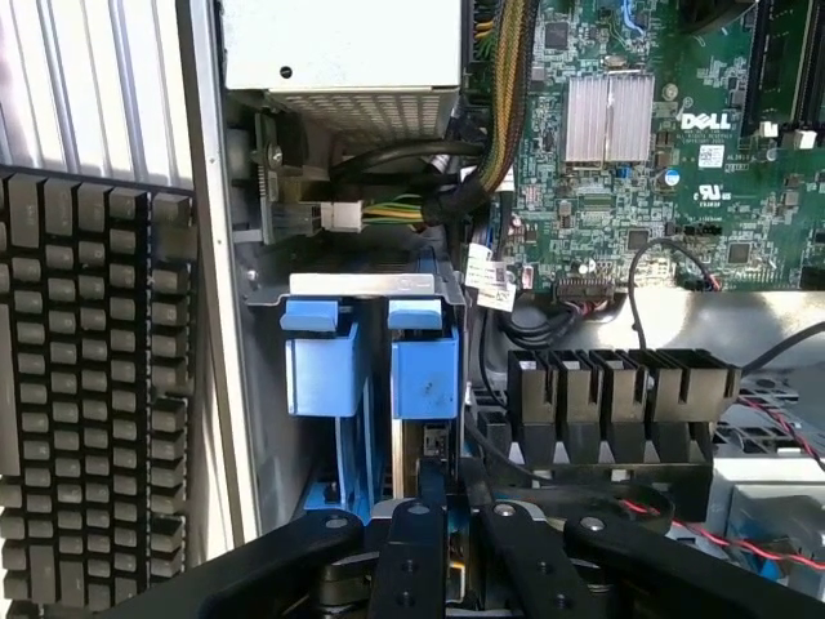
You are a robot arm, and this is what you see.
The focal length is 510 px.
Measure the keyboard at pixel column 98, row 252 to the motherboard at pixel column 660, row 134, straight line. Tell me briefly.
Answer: They're about 31.9 centimeters apart.
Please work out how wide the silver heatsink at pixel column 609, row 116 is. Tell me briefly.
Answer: It measures about 4.3 centimeters.
